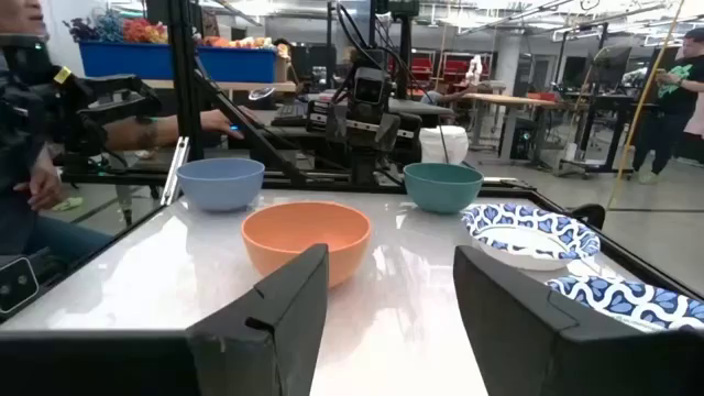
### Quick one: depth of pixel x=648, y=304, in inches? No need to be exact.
15 in

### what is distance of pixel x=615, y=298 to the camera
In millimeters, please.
379 mm

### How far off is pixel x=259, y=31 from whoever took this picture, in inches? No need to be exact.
167 in

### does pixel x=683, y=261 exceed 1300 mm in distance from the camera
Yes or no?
Yes

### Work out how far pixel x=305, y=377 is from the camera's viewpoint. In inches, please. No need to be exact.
3 in

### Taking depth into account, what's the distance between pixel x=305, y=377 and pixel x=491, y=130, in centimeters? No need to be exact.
454 cm

